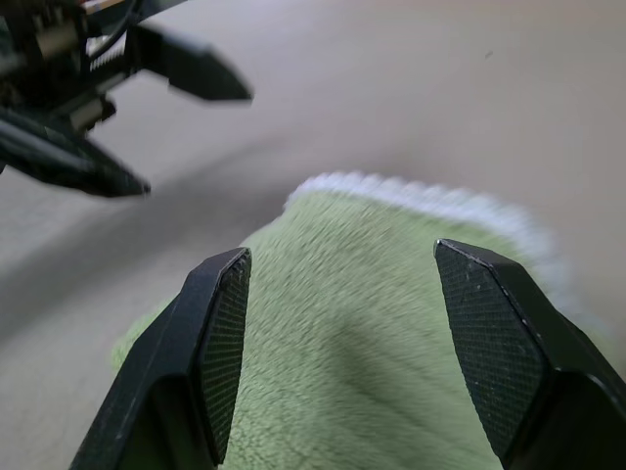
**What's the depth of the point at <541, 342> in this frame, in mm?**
Around 61 mm.

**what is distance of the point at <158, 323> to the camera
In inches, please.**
2.6 in, roughly.

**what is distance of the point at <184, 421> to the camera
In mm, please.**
61 mm.

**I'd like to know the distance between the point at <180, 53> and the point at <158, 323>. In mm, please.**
That's roughly 172 mm.

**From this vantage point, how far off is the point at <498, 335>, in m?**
Depth: 0.072 m.

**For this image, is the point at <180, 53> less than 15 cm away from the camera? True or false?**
False.

